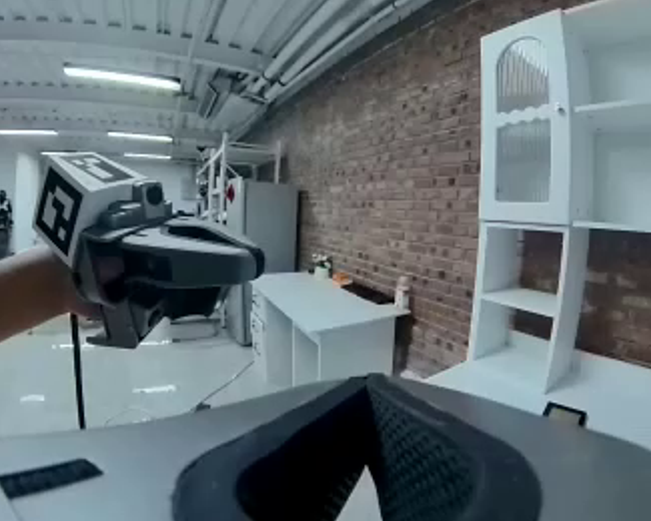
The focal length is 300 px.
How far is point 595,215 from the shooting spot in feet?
2.495

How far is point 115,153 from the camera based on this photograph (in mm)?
4345

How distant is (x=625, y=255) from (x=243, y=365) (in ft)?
8.286

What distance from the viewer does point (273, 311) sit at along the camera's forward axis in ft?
6.551

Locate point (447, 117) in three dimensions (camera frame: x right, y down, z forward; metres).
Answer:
(0.617, -0.733, 1.357)

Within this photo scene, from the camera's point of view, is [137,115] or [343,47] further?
[137,115]

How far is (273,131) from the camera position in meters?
3.449

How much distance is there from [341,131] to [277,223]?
999mm

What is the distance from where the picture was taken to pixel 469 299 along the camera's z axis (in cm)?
133.5

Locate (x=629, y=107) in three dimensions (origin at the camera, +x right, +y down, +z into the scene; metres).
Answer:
(0.769, -0.378, 0.479)

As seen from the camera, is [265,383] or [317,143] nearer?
[265,383]

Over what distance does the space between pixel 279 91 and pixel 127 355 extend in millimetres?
2832

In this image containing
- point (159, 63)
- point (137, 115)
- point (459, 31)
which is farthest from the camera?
point (137, 115)

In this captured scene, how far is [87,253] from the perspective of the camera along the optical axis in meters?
0.209

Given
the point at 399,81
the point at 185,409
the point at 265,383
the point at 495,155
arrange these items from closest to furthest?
1. the point at 495,155
2. the point at 399,81
3. the point at 185,409
4. the point at 265,383

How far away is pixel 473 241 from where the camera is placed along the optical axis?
129.8 cm

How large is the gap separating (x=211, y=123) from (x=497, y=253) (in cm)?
453.4

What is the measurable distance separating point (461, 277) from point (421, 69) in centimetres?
120.1

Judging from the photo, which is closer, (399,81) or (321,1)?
(399,81)

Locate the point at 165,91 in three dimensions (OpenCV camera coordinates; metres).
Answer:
(-2.270, -2.248, 3.602)

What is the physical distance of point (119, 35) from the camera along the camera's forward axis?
212.9 centimetres

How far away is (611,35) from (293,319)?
174.4 cm

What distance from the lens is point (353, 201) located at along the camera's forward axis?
210.6cm
